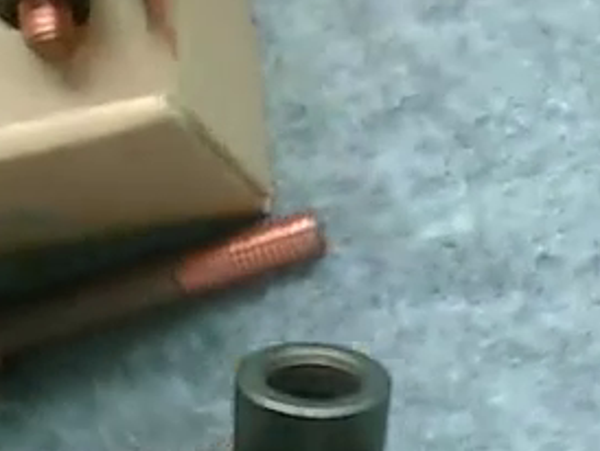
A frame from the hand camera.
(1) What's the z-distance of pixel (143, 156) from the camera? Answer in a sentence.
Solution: The image puts pixel (143, 156) at a depth of 15.3 cm.
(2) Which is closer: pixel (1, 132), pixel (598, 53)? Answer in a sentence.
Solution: Checking pixel (1, 132) against pixel (598, 53), the one with less depth is pixel (1, 132).
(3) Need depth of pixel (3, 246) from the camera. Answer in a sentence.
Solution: The camera depth at pixel (3, 246) is 18.7 cm.
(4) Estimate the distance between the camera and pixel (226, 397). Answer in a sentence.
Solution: Looking through the camera, pixel (226, 397) is about 18.2 cm away.
